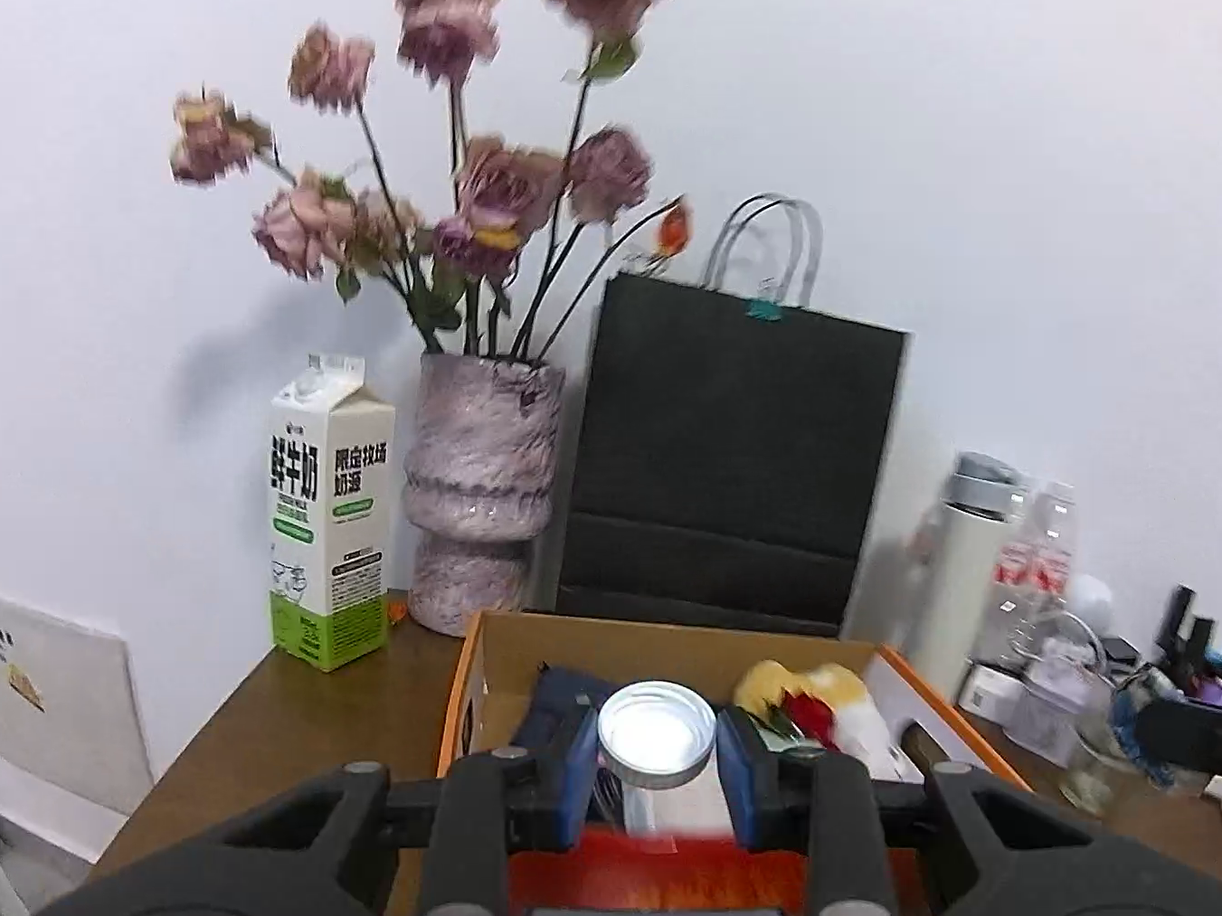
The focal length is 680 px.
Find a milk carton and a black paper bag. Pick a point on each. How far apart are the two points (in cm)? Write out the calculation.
Milk carton: pixel (329, 517), depth ≈ 43.8 cm
Black paper bag: pixel (725, 468), depth ≈ 55.3 cm
Difference across the image ≈ 29.1 cm
Depth difference = 55.3 − 43.8 = 11.5 cm
Total distance = √(difference across the image² + depth difference²) = √(29.1² + 11.5²) = 31.3 cm
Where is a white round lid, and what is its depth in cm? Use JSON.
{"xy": [658, 743], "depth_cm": 15.0}
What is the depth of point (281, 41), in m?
0.48
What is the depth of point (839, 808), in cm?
8.5
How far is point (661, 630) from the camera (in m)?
0.50
